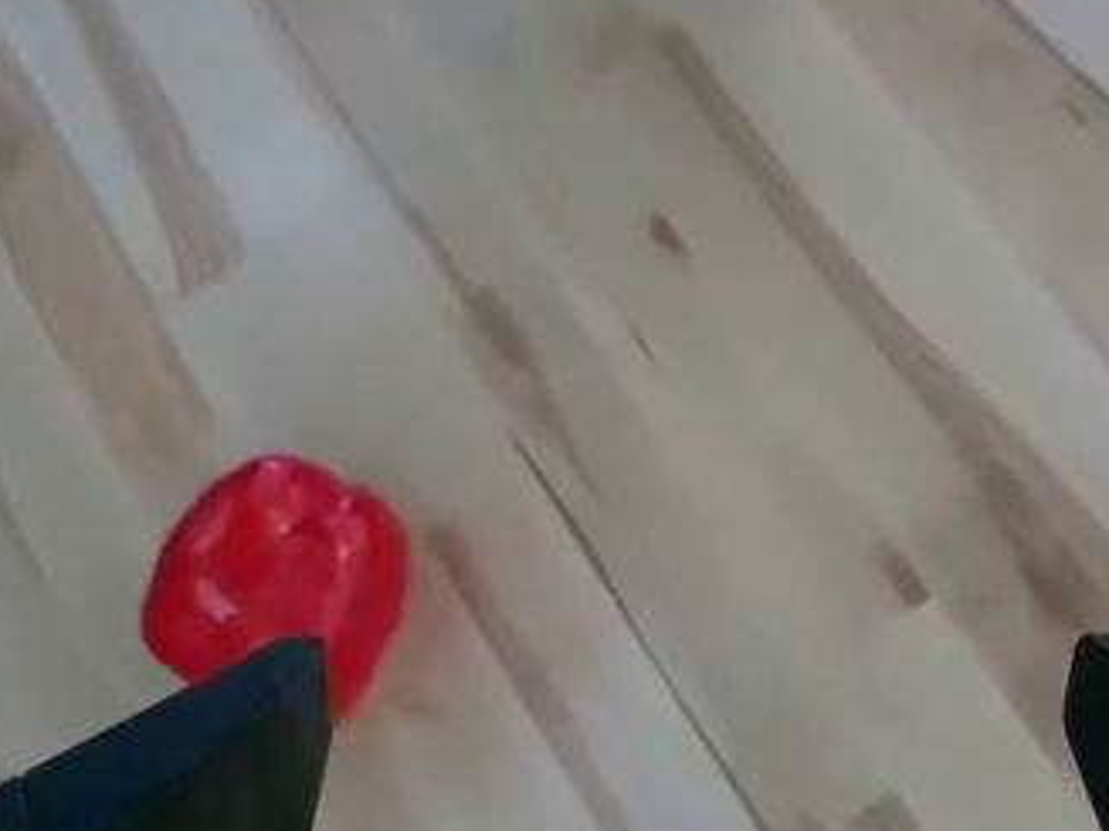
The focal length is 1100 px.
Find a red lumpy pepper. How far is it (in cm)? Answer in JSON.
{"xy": [283, 554], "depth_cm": 32.4}
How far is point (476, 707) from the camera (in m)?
0.375
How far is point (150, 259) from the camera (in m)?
0.423
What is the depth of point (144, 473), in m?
0.409
